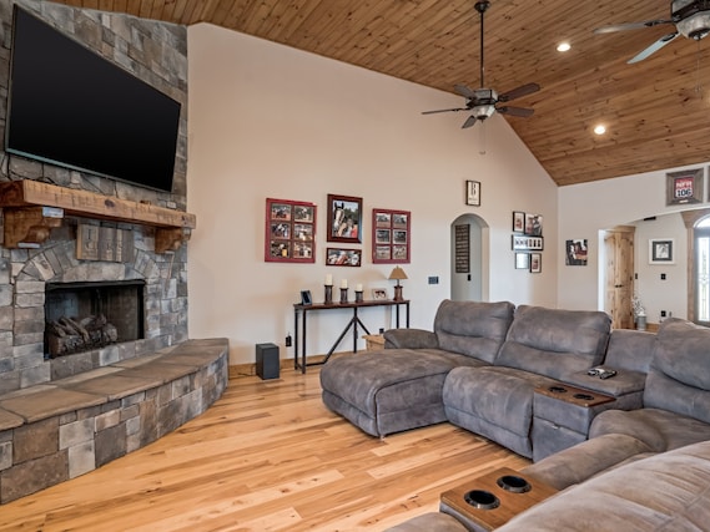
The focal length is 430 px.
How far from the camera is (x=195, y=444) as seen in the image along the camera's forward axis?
2994 millimetres

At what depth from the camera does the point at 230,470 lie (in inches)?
103

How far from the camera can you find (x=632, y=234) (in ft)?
28.6

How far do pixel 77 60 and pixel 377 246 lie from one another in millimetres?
3913

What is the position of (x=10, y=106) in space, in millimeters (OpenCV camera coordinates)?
(-2167, -1005, 2682)

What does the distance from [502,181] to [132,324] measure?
6.18 meters

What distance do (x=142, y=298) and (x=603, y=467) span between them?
372cm

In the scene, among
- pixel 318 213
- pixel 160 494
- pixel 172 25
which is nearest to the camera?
pixel 160 494

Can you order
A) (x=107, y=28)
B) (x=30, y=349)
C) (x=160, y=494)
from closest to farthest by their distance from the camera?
(x=160, y=494), (x=30, y=349), (x=107, y=28)

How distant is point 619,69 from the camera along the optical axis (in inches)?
222

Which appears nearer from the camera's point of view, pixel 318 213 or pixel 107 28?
pixel 107 28

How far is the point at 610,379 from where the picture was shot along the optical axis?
2679 mm

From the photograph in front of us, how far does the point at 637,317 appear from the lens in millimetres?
8502

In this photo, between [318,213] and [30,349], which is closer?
[30,349]

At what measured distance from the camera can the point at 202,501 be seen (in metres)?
2.28

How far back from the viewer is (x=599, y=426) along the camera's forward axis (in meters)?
2.17

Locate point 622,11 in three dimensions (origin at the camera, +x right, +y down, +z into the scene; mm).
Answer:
(2776, -2648, 4446)

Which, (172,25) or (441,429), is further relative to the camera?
(172,25)

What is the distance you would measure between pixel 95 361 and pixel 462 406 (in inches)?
111

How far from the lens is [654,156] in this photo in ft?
22.4

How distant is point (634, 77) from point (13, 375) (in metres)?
7.36

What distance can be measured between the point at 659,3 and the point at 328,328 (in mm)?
5011

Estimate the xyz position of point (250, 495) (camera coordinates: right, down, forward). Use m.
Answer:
(-0.58, 1.26, 2.34)
